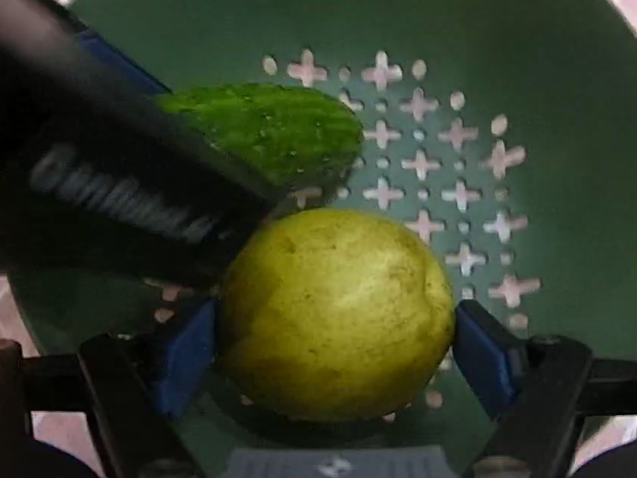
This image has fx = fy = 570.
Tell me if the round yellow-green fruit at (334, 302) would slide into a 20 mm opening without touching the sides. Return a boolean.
False
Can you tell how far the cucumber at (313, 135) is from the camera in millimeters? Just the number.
183
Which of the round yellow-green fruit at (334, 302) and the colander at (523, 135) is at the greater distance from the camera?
colander
